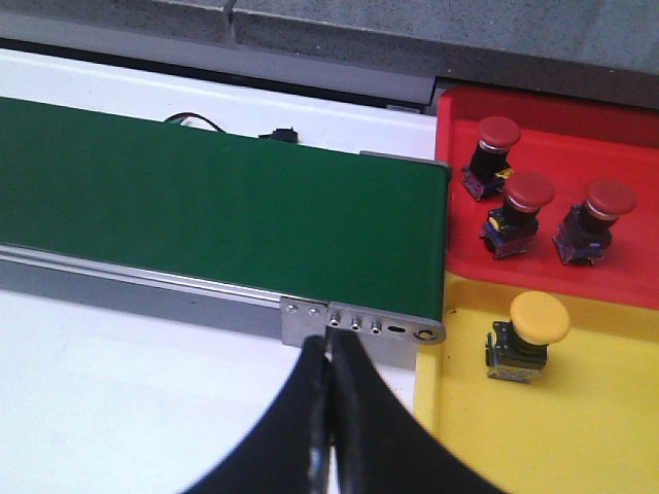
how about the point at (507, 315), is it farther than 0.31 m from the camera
Yes.
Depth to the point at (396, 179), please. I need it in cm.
About 42 cm from the camera.
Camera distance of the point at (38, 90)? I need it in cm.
The depth is 57 cm.
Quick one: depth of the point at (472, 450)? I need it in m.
I'd say 0.35 m.
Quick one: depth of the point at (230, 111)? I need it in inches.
The depth is 22 in.
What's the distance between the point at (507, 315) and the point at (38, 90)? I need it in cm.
Approximately 54 cm.
